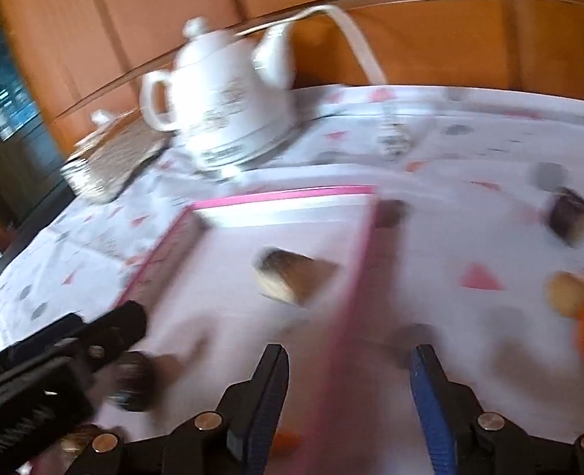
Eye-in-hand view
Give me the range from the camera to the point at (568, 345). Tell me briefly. It's about 0.145 meters away.
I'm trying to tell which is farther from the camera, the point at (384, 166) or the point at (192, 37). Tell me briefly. That would be the point at (192, 37).
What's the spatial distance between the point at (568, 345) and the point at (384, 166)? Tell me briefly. About 0.227 meters.
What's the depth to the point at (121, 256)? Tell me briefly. About 0.380 meters from the camera.
